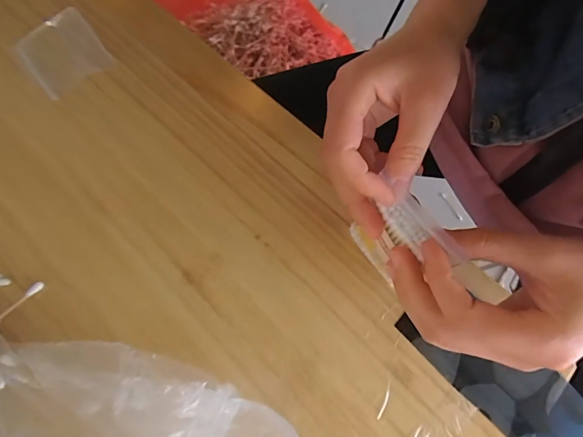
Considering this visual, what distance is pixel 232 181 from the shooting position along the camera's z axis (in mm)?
299

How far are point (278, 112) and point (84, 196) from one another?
17.1 cm

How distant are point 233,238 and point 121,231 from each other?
0.087m

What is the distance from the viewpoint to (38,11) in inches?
13.75

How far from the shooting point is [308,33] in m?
0.710

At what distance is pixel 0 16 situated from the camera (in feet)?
1.115

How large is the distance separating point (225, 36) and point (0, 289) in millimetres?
571

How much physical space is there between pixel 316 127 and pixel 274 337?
23.0 centimetres

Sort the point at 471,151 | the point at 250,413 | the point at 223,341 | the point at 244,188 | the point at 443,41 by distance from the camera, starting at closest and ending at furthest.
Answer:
the point at 250,413
the point at 443,41
the point at 223,341
the point at 244,188
the point at 471,151

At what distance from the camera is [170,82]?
1.083 feet

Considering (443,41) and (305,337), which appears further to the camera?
(305,337)

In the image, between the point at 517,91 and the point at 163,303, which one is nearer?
the point at 163,303

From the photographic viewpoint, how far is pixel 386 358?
0.266 meters

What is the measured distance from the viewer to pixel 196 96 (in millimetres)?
327

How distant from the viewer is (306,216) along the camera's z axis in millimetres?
295

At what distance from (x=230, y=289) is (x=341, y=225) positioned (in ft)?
0.324

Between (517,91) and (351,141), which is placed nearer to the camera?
(351,141)

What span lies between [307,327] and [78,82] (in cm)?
28.5

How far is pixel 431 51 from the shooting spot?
0.706 ft

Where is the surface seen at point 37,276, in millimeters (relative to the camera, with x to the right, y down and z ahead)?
(-188, 43, 277)

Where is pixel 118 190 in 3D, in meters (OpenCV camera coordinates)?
(-0.138, -0.022, 0.297)

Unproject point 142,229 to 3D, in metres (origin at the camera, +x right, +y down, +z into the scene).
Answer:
(-0.115, 0.008, 0.288)

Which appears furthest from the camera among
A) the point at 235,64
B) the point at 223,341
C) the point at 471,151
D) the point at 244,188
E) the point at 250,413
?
the point at 235,64
